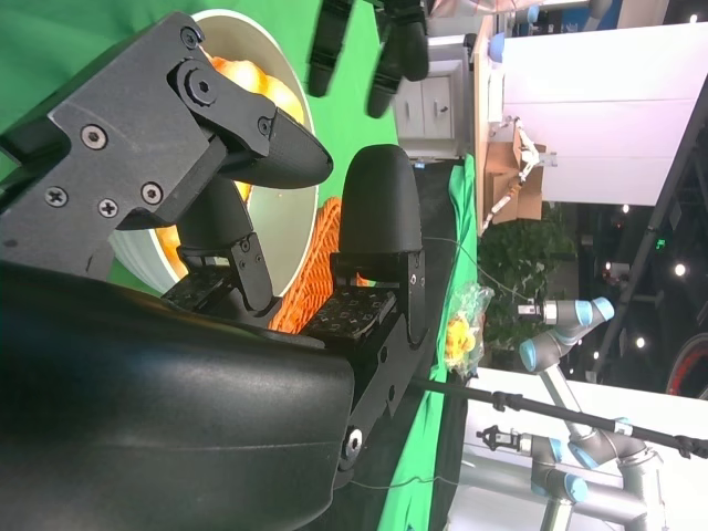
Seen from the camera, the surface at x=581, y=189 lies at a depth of 252 centimeters.
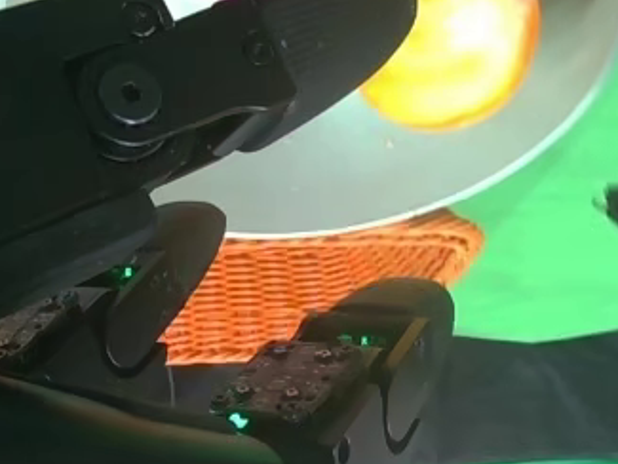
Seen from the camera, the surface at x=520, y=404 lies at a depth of 102 centimeters.
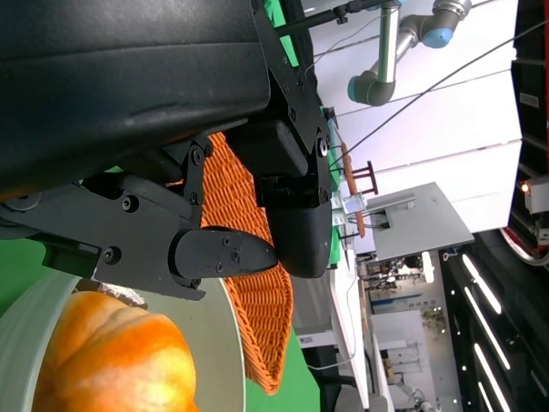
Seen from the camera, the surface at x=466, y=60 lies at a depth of 177 centimeters.
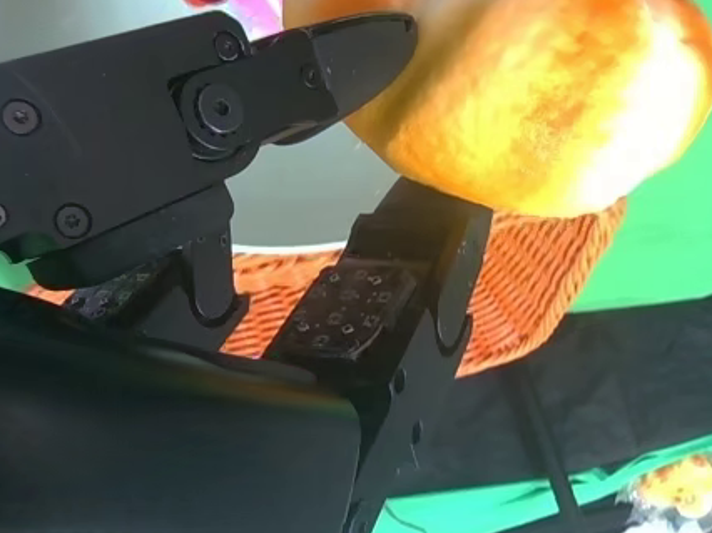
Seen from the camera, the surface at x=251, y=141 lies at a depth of 11 centimeters.
